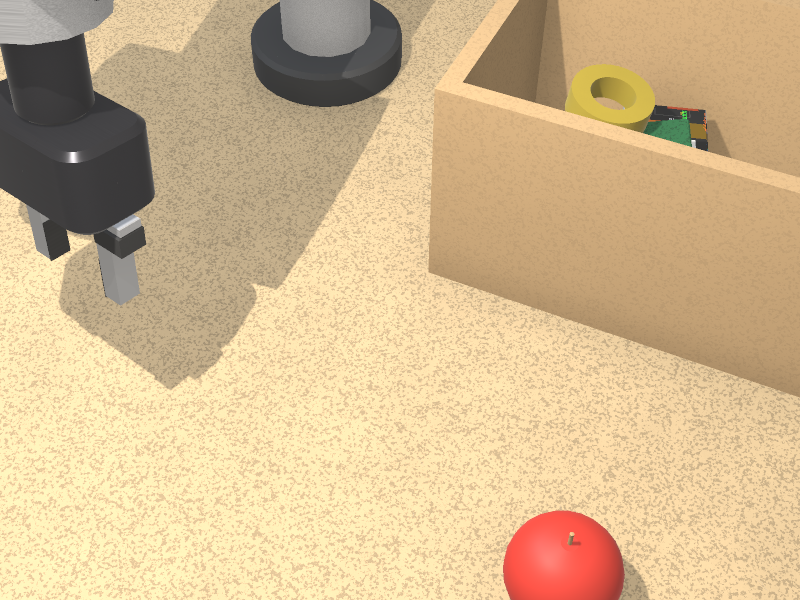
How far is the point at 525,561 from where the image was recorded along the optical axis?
61.3cm

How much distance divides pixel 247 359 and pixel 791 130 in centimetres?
43.7

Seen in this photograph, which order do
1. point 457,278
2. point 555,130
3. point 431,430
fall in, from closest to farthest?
point 555,130 < point 431,430 < point 457,278

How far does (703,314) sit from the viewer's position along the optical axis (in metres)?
0.740

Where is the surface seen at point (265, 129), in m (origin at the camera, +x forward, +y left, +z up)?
(0.941, 0.114, 0.144)

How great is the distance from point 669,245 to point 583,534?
0.203 m

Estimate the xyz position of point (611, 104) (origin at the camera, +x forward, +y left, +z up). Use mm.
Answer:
(887, -168, 156)

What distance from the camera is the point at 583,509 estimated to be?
2.285ft

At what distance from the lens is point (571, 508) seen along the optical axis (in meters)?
0.697

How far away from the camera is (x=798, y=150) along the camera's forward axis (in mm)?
842

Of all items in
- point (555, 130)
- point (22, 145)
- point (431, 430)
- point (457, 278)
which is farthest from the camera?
point (457, 278)

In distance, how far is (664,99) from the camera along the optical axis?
86.2 centimetres

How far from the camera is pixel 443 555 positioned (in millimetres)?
675

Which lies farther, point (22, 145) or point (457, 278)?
point (457, 278)

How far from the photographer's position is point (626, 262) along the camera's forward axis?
29.04 inches

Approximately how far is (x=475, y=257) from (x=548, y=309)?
65mm

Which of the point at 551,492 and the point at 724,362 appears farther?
the point at 724,362

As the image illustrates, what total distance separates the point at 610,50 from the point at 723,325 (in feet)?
0.796

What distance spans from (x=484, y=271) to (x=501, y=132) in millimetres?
130

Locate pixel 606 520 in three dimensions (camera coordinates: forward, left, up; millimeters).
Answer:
(691, -128, -137)

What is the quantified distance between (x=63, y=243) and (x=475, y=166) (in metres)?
0.267

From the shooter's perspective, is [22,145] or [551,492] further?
[551,492]

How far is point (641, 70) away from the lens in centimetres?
85.3
